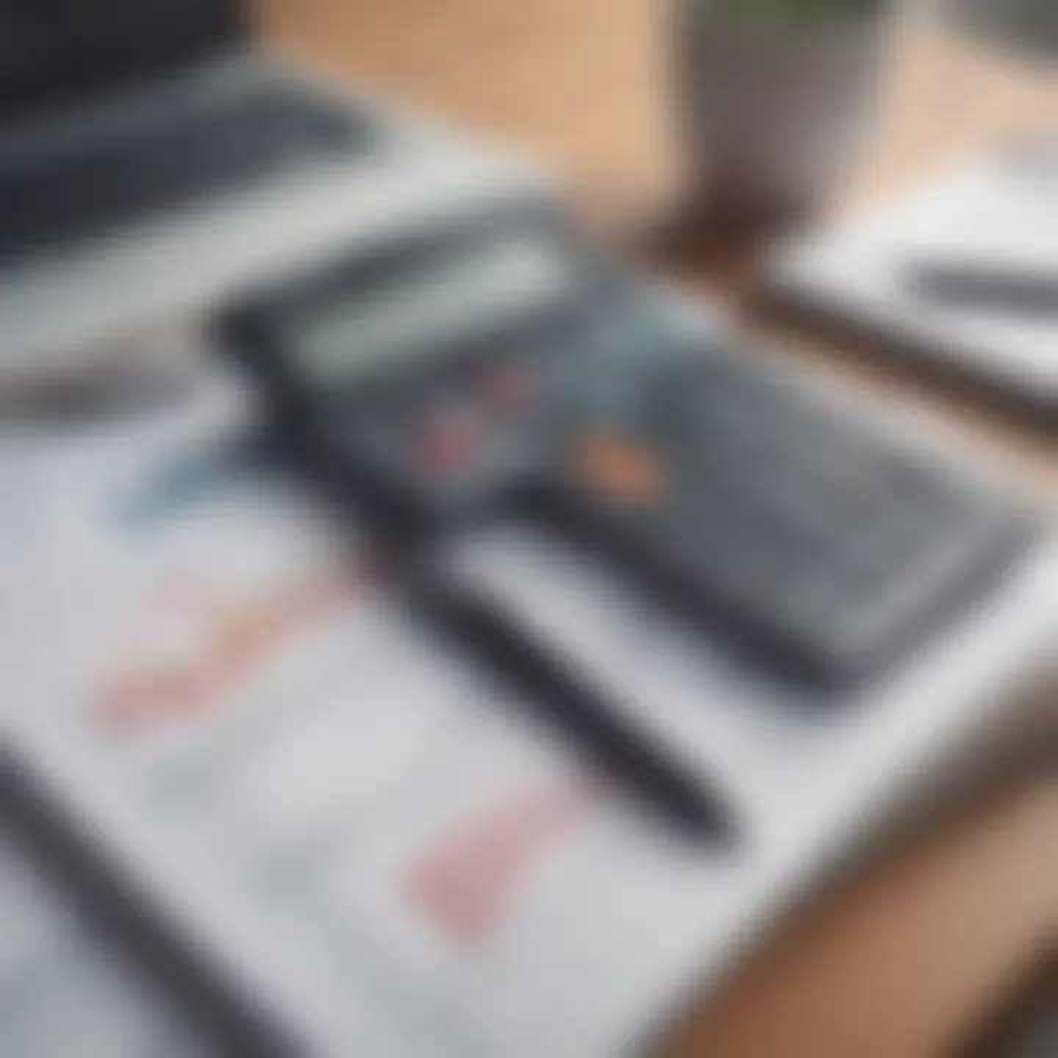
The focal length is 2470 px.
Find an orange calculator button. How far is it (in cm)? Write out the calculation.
Location: (619, 469)
Opposite edges: (578, 445), (660, 492)
Apparent size = √((660 - 578)² + (492 - 445)²) = 95 px
True size ≈ 1.9 cm
Distance from the camera = focal length × true size / apparent size = 2470 × 1.9 / 95 = 49.4 cm
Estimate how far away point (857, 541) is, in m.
0.471
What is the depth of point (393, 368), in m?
0.517
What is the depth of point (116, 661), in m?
0.453
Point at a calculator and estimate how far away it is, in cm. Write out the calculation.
Location: (620, 443)
Opposite edges: (268, 296), (985, 589)
Apparent size = √((985 - 268)² + (589 - 296)²) = 775 px
True size ≈ 15.6 cm
Distance from the camera = focal length × true size / apparent size = 2470 × 15.6 / 775 = 49.7 cm
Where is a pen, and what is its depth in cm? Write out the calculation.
Location: (582, 716)
Opposite edges: (420, 587), (732, 839)
Apparent size = √((732 - 420)² + (839 - 587)²) = 401 px
True size ≈ 7.1 cm
Distance from the camera = focal length × true size / apparent size = 2470 × 7.1 / 401 = 43.7 cm
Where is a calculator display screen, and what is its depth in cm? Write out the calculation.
Location: (431, 309)
Opposite edges: (299, 356), (566, 262)
Apparent size = √((566 - 299)² + (356 - 262)²) = 283 px
True size ≈ 6.2 cm
Distance from the camera = focal length × true size / apparent size = 2470 × 6.2 / 283 = 54.1 cm
